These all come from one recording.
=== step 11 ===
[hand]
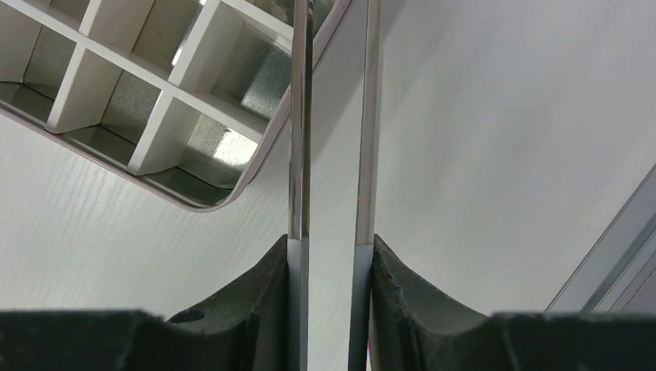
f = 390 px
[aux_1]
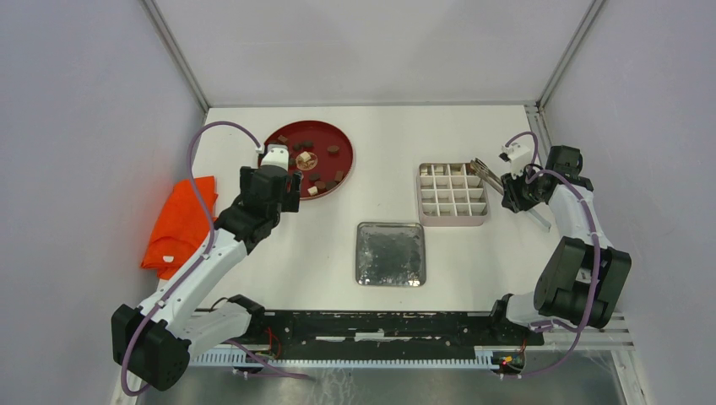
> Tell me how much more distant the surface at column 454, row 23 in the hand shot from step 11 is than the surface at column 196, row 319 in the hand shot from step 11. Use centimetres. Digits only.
15.0
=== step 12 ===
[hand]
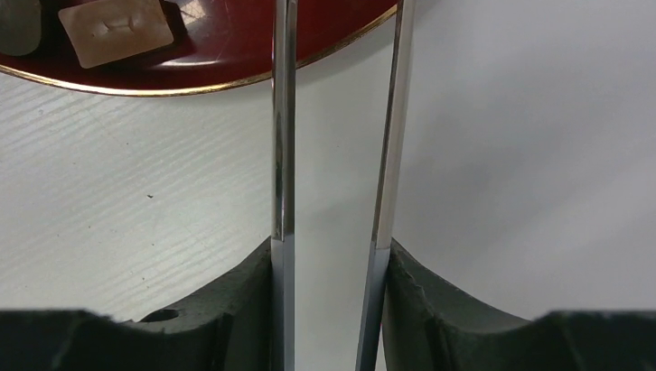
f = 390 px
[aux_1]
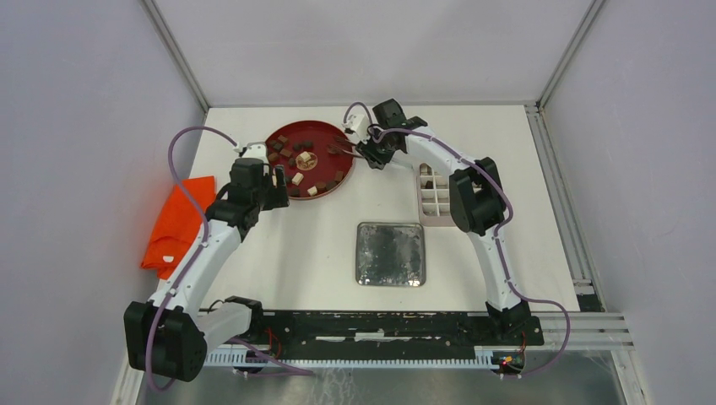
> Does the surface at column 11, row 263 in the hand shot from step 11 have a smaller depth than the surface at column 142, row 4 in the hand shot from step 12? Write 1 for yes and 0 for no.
0
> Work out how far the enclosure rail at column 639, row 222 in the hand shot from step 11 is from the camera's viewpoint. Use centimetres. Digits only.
25.0
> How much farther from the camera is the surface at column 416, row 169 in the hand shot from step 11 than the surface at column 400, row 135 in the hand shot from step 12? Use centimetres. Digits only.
5.1
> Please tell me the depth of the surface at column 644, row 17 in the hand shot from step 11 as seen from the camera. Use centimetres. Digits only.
22.0
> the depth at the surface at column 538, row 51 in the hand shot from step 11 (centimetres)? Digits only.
22.3
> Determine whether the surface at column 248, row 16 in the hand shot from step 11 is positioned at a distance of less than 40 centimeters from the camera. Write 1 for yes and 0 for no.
1
